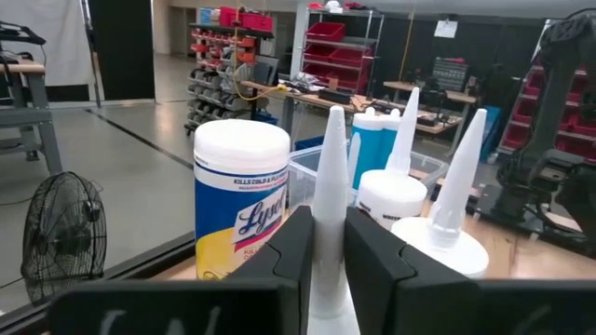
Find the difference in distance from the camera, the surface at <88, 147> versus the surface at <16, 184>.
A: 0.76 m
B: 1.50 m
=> A
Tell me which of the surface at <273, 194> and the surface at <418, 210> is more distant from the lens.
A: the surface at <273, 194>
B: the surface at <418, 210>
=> A
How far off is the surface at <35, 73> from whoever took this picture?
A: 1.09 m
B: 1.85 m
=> B
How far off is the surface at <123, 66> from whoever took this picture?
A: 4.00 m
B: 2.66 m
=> A
